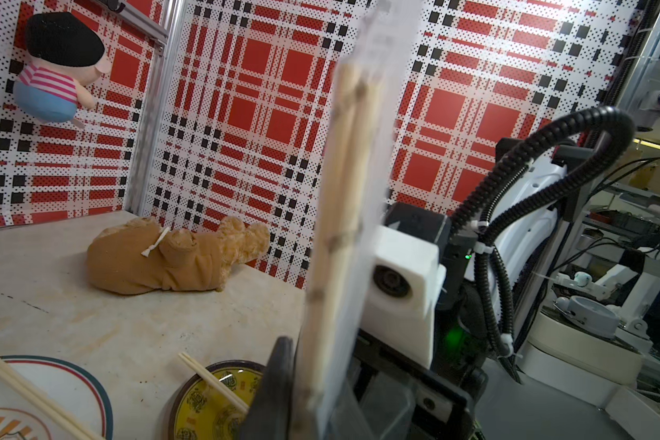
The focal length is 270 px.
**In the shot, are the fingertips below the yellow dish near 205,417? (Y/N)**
N.

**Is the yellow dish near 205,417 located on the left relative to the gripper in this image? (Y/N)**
Y

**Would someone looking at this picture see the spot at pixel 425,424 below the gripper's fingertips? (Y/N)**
Y.

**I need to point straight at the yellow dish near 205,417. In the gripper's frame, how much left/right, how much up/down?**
10.4 cm left / 24.3 cm down.

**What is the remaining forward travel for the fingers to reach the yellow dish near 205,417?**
9.8 cm forward.

